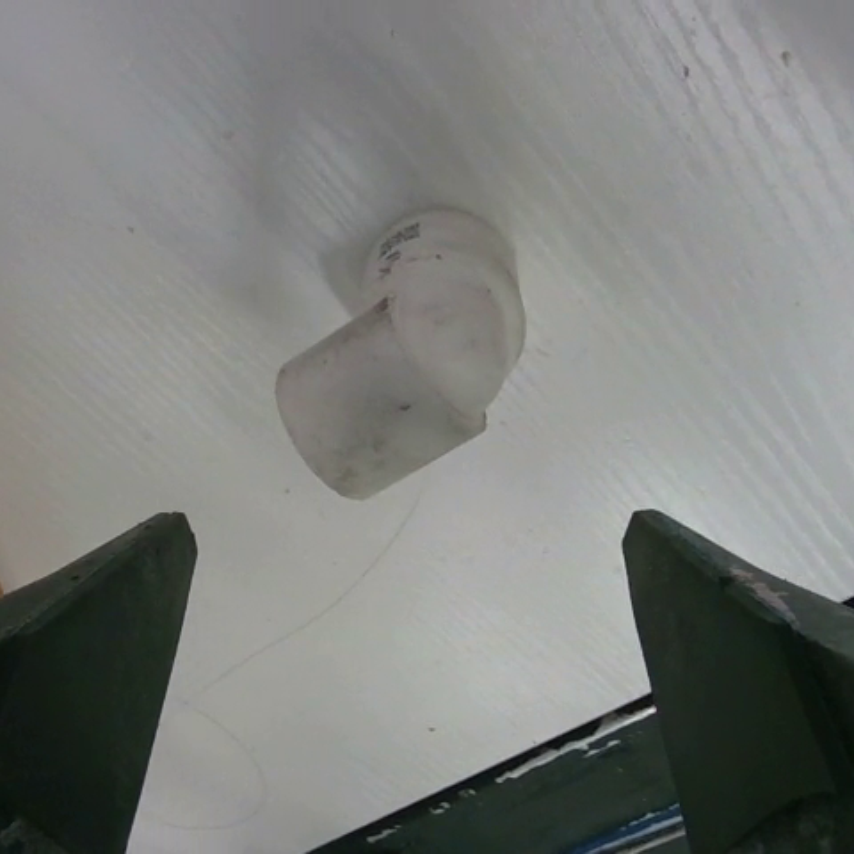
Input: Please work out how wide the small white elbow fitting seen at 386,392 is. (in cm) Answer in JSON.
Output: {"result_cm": 3.1}
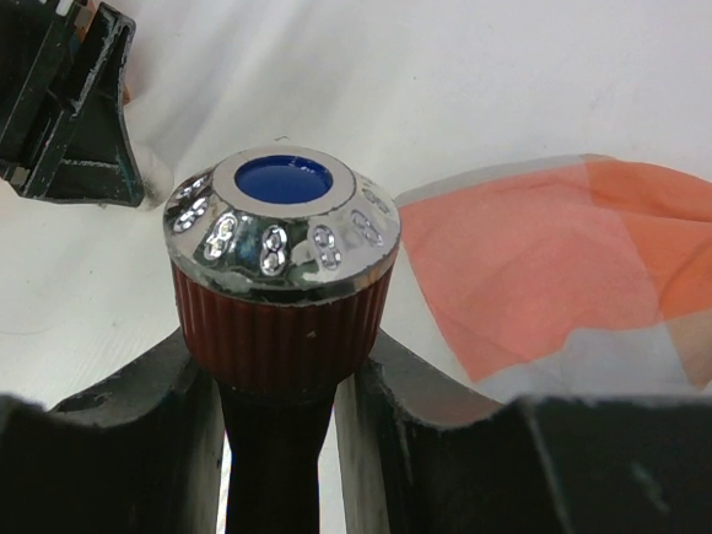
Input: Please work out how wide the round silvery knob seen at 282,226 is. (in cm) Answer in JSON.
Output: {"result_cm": 3.5}
